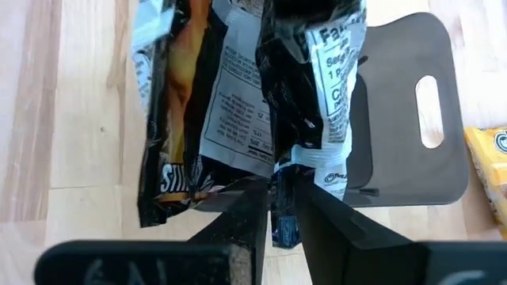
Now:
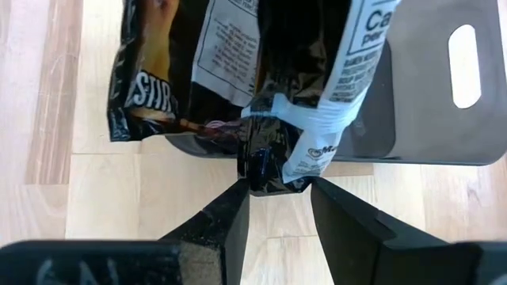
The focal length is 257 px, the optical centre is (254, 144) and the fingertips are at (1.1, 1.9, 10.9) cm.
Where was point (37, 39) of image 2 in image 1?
[11, 73]
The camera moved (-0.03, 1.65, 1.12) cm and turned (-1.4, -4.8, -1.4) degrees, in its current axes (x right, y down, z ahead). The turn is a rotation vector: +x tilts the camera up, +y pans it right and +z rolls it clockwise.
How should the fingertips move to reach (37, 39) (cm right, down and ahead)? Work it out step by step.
Match in image 1: (11, 73)
Lens distortion: small
Without the rotation = (11, 73) rotated by (1.4, 4.8, 1.4) degrees = (49, 66)
Parallax in y = 66 - 39 = 27 px
Pixels from centre = 66 - 144 = -78 px
Depth = (focal length × move down - pixels from centre × move ahead) / parallax = (257 × 1.65 - (-78) × 1.12) / 27 = (424.05 - (-87.36)) / 27 = 511.41 / 27 = 18.9 cm
Right of the camera ≈ -16.2 cm
Down from the camera ≈ -7.8 cm
From the fingertips = (right, down, depth) - fingertips = (-16.2, -7.8, 18.9) - (1.1, 1.9, 10.9) = (-17.3, -9.7, 8.0) cm
Is that point where the fingertips would close? no
